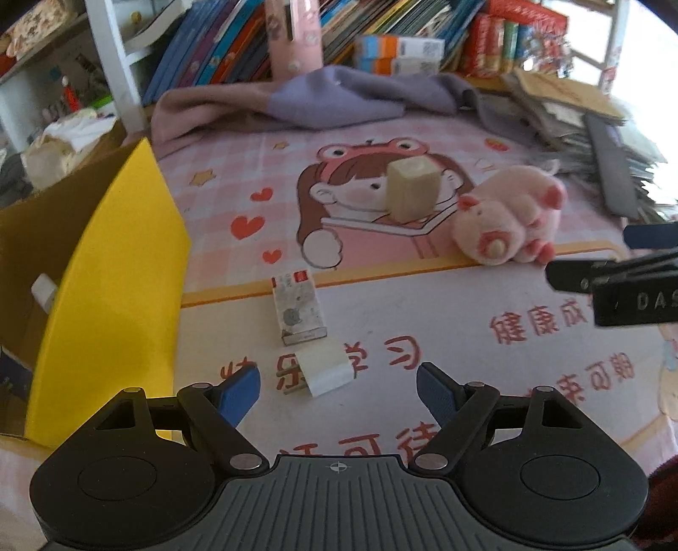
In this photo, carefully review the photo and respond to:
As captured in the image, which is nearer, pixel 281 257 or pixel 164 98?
pixel 281 257

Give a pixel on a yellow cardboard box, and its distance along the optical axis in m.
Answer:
(106, 271), 0.138 m

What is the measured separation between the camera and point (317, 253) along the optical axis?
0.265 metres

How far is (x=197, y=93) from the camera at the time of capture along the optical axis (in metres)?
0.363

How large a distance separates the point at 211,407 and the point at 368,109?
1.425 ft

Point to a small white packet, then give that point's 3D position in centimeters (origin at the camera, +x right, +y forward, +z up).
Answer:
(296, 307), at (-3.0, 21.7, -1.0)

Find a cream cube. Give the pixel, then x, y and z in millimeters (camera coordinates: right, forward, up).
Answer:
[412, 190], at (62, 256, 87)

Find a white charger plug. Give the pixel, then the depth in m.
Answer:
(324, 371), 0.178 m

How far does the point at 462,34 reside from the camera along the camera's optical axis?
0.415 m

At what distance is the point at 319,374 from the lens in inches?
6.99

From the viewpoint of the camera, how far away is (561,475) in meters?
0.046

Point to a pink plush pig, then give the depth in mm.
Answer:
(509,220), 214 mm

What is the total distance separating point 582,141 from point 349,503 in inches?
20.42

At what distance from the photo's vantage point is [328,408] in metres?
0.190

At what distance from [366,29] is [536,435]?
23.58 inches

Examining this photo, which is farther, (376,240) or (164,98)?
(164,98)

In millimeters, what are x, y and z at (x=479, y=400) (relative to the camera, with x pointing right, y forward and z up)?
(41, 84, -32)

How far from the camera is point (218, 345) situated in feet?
0.712

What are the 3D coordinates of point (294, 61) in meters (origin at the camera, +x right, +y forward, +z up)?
(-0.071, 0.388, 0.356)

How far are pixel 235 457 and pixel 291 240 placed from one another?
0.758 feet

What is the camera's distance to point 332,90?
1.203 feet

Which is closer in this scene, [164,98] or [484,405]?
[484,405]
